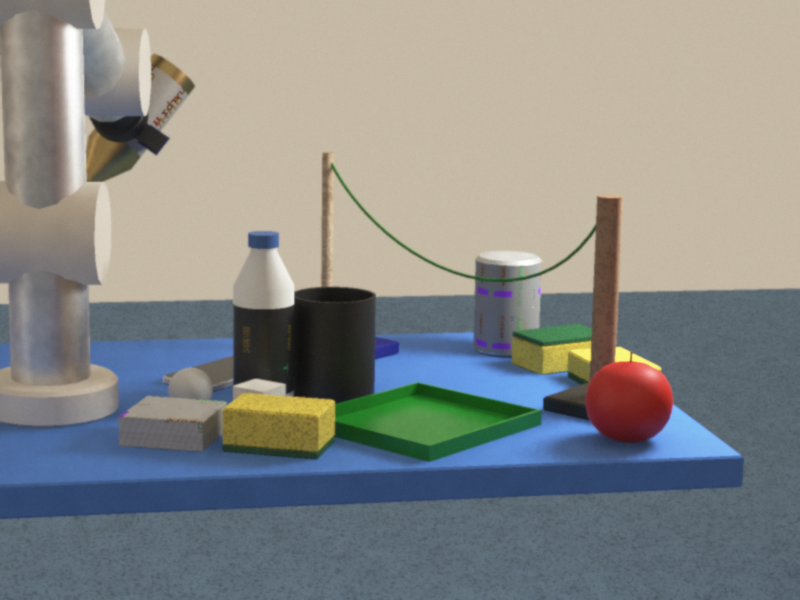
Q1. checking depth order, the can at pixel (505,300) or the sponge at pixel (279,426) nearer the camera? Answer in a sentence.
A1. It looks like the sponge is nearer.

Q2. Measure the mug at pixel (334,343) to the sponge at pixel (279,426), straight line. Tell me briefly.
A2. Around 0.18 meters.

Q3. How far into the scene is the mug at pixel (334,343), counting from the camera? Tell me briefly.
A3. Close to 1.64 meters.

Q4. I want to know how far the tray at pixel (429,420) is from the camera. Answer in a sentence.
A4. It's about 1.59 meters away.

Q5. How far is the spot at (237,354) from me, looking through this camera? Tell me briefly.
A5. About 1.63 meters.

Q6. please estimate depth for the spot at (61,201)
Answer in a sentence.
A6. I'd say 1.54 meters.

